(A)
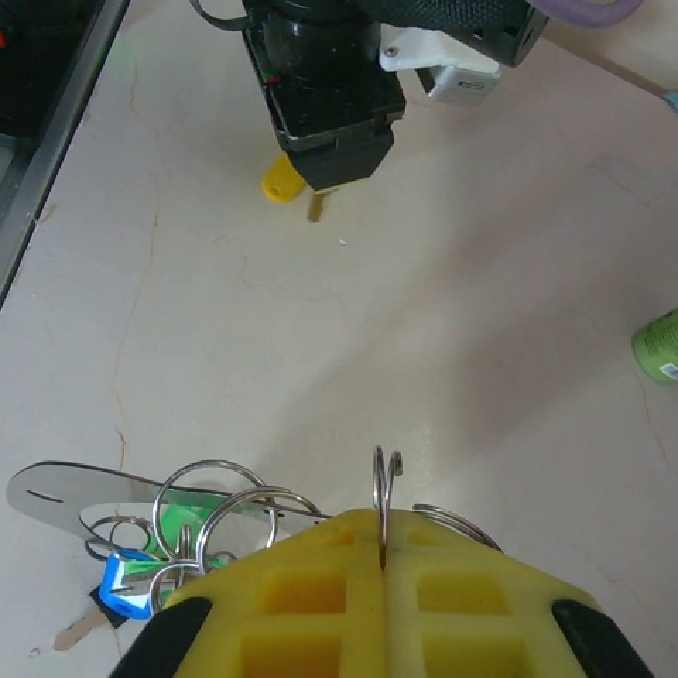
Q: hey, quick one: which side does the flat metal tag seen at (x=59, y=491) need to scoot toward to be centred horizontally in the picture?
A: right
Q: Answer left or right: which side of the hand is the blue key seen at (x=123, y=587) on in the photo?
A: left
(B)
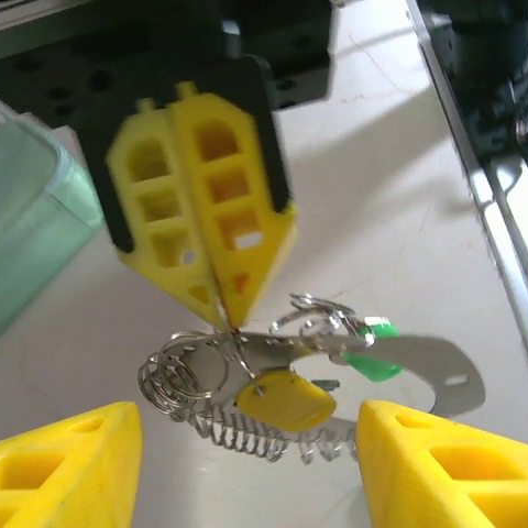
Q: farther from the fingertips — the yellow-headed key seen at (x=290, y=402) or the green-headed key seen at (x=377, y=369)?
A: the green-headed key
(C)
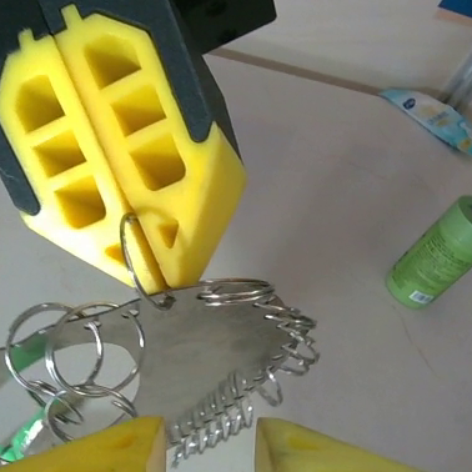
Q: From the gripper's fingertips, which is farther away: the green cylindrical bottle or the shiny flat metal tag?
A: the green cylindrical bottle
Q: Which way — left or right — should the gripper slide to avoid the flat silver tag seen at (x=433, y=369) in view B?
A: left
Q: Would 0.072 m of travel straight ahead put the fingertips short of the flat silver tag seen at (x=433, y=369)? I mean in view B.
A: nope
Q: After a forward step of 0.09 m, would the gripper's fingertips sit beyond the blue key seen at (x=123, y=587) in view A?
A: yep
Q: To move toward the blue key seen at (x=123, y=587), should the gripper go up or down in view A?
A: down
